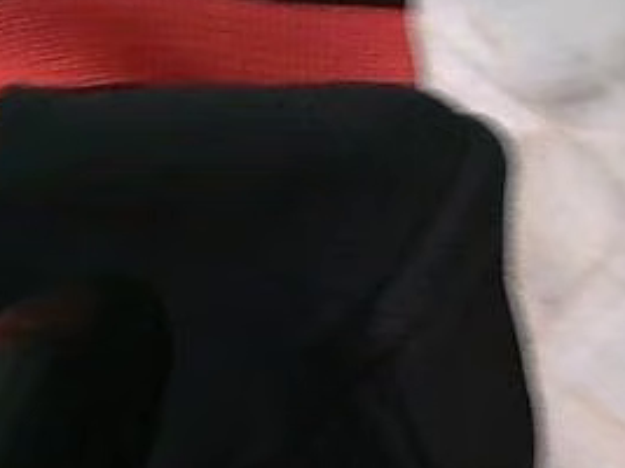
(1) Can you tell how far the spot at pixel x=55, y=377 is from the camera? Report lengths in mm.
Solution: 74 mm.
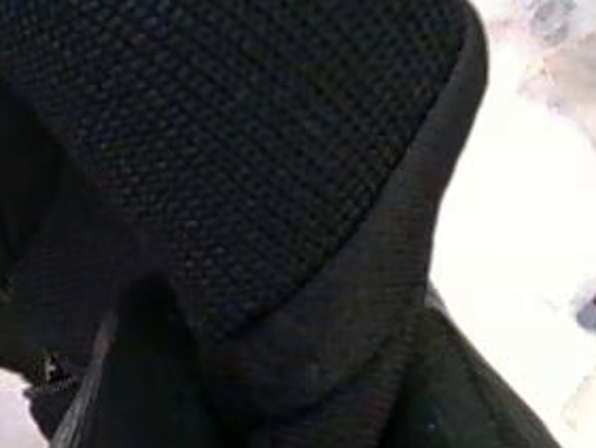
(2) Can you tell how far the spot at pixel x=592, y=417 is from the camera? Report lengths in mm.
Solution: 1000 mm.
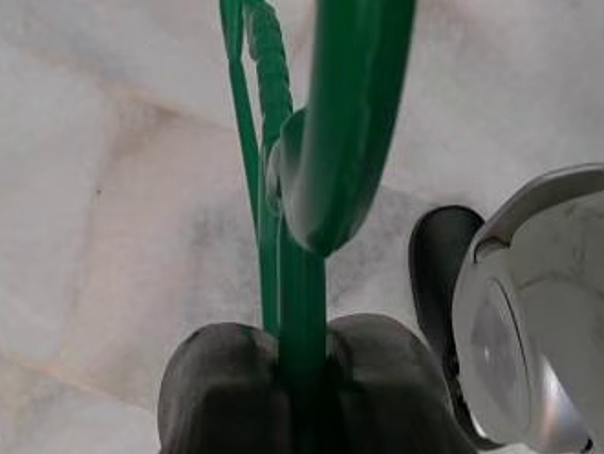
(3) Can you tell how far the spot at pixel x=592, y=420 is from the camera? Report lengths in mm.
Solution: 198 mm.
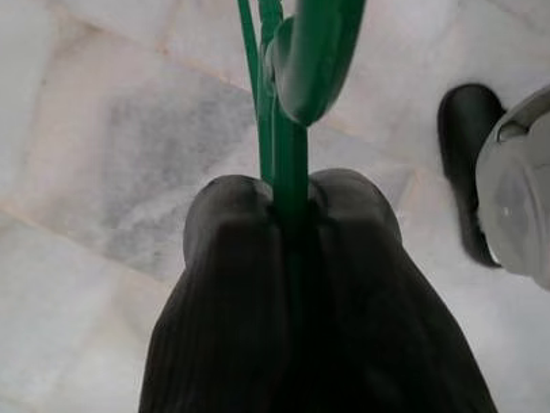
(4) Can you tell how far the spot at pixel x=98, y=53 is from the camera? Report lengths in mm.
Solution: 606 mm.
